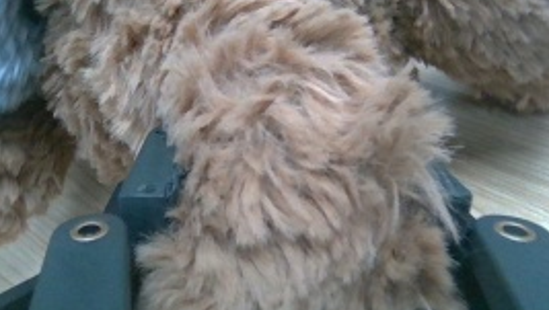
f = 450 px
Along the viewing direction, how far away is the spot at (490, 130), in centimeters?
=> About 17.8cm
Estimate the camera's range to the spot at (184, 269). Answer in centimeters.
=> About 6.6cm
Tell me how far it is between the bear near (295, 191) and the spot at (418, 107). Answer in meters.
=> About 0.025m
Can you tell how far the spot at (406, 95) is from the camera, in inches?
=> About 3.0in
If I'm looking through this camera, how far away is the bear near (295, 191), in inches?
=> About 2.7in
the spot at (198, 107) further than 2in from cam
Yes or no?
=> Yes
